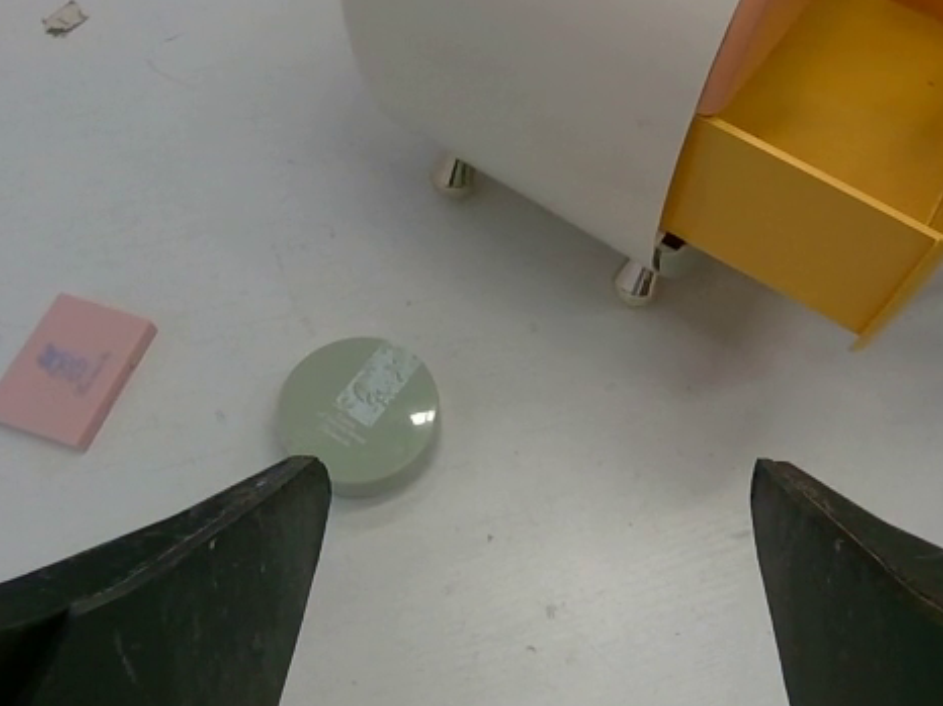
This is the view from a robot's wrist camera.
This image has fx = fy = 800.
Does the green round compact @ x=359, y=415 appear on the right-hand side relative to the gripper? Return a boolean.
False
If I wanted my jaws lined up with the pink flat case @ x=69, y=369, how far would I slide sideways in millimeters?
Left 243 mm.
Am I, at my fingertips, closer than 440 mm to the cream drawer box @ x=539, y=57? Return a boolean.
True
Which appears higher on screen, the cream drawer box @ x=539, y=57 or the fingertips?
The cream drawer box @ x=539, y=57.
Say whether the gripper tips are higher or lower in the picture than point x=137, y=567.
Higher.
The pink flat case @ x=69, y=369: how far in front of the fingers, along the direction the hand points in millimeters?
174 mm.
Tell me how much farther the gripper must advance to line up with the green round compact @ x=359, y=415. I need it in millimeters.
145 mm.
